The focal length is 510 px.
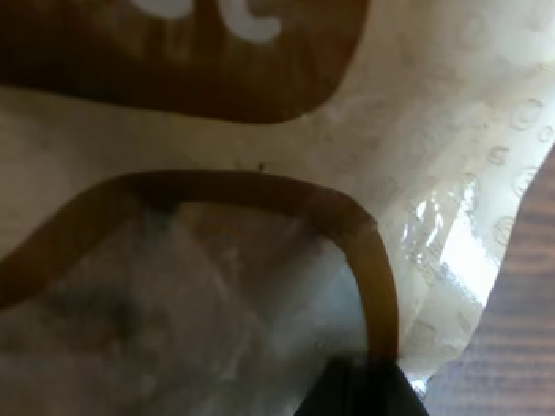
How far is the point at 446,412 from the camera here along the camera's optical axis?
9.4 centimetres

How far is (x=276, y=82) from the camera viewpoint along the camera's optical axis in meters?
0.07

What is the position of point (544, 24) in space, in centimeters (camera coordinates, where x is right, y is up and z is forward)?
(3.7, 2.6, 6.6)

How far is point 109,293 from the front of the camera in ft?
0.29

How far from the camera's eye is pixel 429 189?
0.08 metres

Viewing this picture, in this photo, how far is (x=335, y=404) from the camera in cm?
7.4

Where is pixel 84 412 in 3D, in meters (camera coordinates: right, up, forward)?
(-0.034, -0.036, 0.097)

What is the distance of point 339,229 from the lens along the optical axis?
81mm

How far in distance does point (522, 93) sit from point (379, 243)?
3.2cm

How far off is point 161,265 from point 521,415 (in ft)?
0.24

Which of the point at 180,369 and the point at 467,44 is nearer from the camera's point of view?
the point at 467,44

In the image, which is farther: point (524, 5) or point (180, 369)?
point (180, 369)

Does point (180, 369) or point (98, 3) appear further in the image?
point (180, 369)

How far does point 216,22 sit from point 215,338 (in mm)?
51

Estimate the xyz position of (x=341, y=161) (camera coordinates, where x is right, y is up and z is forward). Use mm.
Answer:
(10, 7, 77)

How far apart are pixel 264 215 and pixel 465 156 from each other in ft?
0.11

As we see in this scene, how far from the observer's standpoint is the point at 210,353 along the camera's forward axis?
9.1cm

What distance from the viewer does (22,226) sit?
0.09 meters

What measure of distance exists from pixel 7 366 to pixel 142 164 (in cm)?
4.5

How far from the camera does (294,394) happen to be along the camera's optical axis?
0.300 ft
